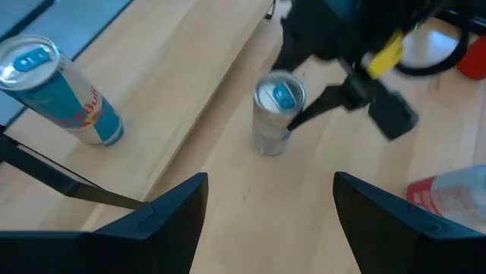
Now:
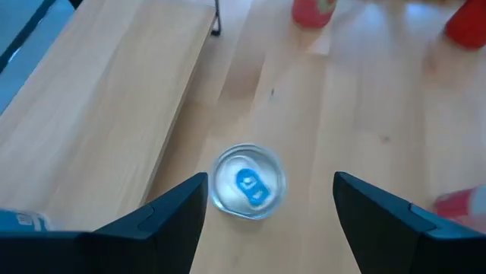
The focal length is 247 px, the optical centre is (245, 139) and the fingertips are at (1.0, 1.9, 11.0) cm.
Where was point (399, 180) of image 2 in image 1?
[384, 167]
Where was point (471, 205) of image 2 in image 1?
[433, 186]
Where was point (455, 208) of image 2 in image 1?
[422, 188]
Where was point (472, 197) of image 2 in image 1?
[436, 181]
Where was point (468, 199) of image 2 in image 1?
[432, 182]
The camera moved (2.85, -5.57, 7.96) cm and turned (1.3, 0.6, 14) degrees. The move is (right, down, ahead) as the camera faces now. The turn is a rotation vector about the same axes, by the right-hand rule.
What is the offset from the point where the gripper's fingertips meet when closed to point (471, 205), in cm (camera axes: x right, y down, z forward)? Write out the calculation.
Same point in image 1: (433, 186)
Lens distortion: small
Without the rotation = (433, 186) rotated by (-1.3, -0.6, -14) degrees = (436, 145)
Shift in y = 145 - 205 = -60 px
Pixels from centre = 145 - 139 = 6 px
Depth = (focal length * move down - pixels from centre * move ahead) / shift = (247 * (-5.57) - 6 * 7.96) / (-60) = (-1375.79 - 47.76) / (-60) = -1423.55 / (-60) = 23.7 cm
Right of the camera: about 22.0 cm
Down from the camera: about 6.4 cm
Offset = (right, down, depth) - fingertips = (22.0, 6.4, 23.7) - (1.0, 1.9, 11.0) = (21.0, 4.5, 12.7) cm
Would the fingertips close on that exact spot? no
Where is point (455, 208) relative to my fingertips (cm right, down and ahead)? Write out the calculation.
Same point in image 1: (422, 188)
Lens distortion: small
Without the rotation = (422, 188) rotated by (-1.3, -0.6, -14) degrees = (426, 150)
Shift in y = 150 - 208 = -58 px
Pixels from centre = 150 - 139 = 11 px
Depth = (focal length * move down - pixels from centre * move ahead) / shift = (247 * (-5.57) - 11 * 7.96) / (-58) = (-1375.79 - 87.56) / (-58) = -1463.35 / (-58) = 25.2 cm
Right of the camera: about 21.8 cm
Down from the camera: about 7.1 cm
Offset = (right, down, depth) - fingertips = (21.8, 7.1, 25.2) - (1.0, 1.9, 11.0) = (20.8, 5.2, 14.2) cm
Would the fingertips close on that exact spot? no
